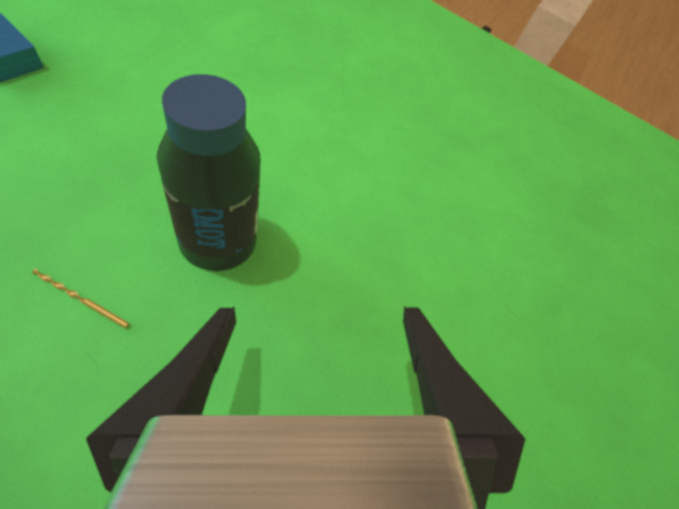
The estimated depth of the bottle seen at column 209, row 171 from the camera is 16.4 cm.
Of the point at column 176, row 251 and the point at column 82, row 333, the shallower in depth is the point at column 82, row 333.
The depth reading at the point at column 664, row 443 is 22.6 cm.
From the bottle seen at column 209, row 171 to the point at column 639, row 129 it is 38.8 cm.
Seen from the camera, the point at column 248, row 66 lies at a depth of 31.3 cm.
